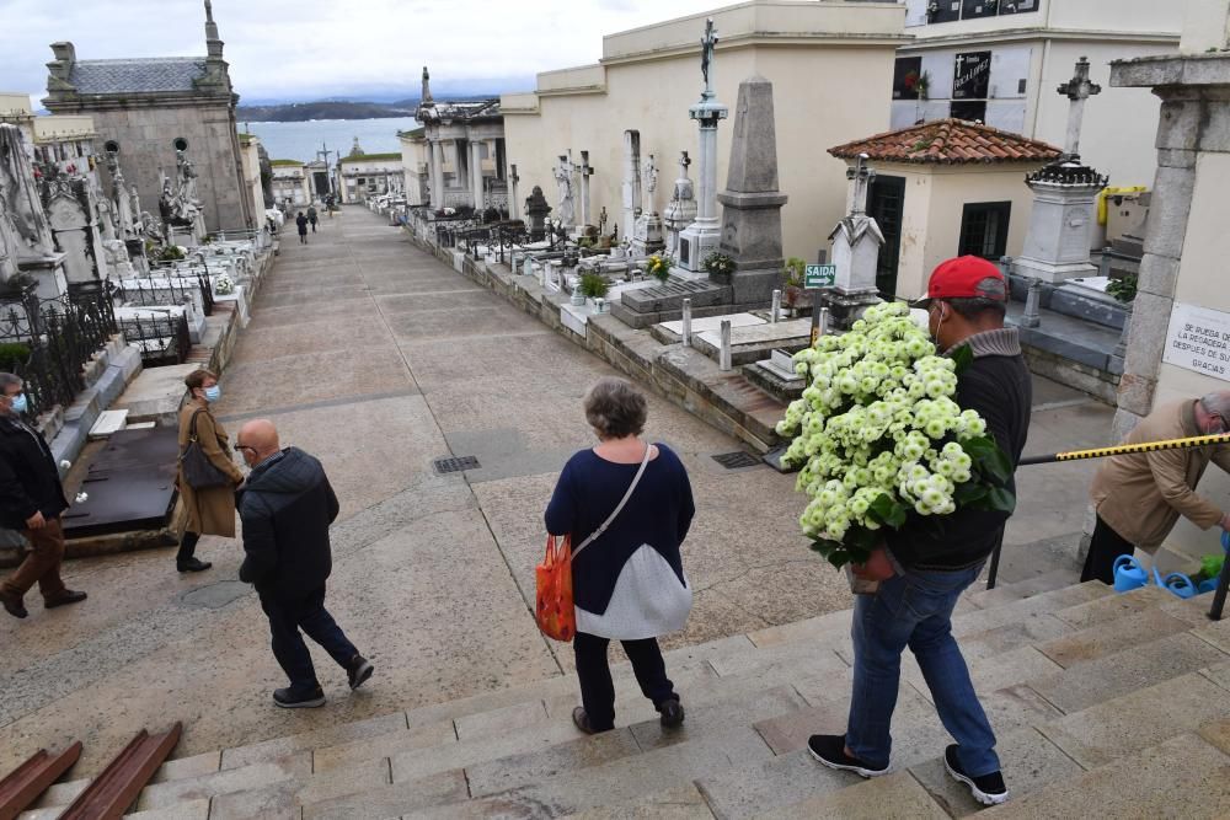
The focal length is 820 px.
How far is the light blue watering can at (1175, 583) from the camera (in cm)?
473.8
